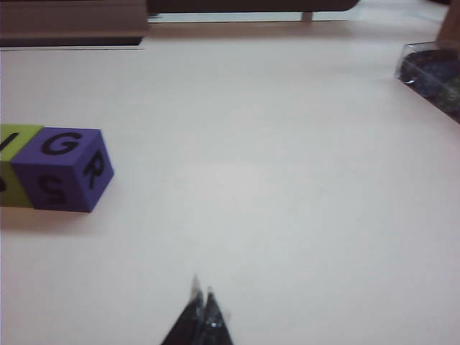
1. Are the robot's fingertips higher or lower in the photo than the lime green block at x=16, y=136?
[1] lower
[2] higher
[1] lower
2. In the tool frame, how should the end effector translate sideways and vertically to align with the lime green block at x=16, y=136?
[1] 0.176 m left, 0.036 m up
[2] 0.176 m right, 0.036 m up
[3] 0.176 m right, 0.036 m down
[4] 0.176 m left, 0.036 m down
[4] 0.176 m left, 0.036 m down
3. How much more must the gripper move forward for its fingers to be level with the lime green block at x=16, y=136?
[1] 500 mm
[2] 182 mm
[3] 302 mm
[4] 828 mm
[2] 182 mm
